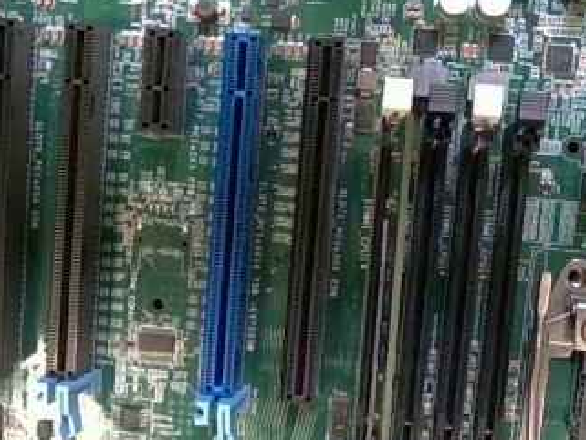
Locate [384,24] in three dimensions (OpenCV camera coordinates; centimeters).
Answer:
(2.3, -4.9, 18.2)

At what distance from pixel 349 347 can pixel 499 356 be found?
3.8 cm

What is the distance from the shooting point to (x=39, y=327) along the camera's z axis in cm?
19.2

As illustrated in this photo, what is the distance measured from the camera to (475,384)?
0.179 metres

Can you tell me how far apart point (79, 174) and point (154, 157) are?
19mm

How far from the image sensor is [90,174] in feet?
0.610

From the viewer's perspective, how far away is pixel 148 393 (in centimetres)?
19.1

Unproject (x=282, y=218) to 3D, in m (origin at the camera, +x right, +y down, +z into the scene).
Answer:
(-0.003, 0.000, 0.186)

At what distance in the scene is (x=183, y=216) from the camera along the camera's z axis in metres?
0.189

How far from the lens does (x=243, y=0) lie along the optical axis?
18.6cm

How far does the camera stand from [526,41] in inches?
7.03

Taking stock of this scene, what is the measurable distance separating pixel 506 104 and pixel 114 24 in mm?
102

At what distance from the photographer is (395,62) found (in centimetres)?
18.2

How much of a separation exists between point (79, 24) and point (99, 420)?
0.337 feet

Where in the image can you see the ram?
(395, 307)
